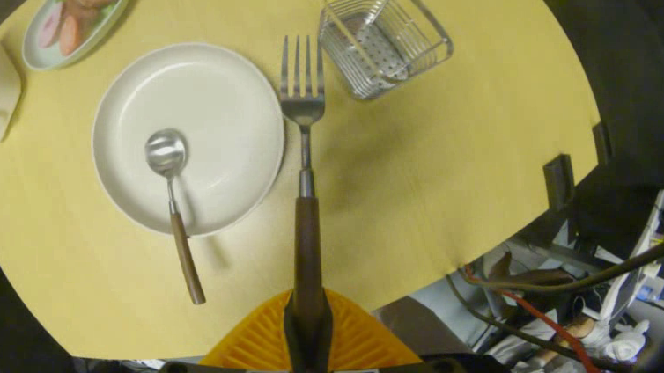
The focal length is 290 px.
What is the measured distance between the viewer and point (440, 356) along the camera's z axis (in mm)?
382

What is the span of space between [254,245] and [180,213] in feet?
0.28

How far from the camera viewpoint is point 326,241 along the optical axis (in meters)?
0.30

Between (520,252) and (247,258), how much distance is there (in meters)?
1.17

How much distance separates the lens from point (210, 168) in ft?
0.89

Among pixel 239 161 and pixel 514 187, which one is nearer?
pixel 239 161

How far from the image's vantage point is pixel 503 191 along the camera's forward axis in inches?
12.69

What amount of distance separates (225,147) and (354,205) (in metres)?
0.15

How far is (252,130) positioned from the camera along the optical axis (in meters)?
0.27

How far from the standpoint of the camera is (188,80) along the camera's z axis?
25.1cm

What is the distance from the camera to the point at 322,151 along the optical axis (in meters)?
0.29

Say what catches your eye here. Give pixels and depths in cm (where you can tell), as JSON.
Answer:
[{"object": "round white plate", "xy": [217, 94], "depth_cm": 25.9}, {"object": "metal spoon", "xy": [173, 204], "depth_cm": 24.4}, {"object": "pale wooden worktop", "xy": [411, 169], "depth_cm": 30.0}, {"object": "wire cutlery holder", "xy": [383, 35]}, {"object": "wood-handled steel fork", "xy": [304, 142]}]

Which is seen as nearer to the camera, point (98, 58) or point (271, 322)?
point (271, 322)

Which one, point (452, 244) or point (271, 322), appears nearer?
point (271, 322)

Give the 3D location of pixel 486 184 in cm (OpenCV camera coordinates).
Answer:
(18.8, -0.2, 31.7)

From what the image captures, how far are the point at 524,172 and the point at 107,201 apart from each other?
0.52m

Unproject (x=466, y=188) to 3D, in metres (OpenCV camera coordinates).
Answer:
(0.157, 0.004, 0.312)

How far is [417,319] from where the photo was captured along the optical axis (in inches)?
20.20
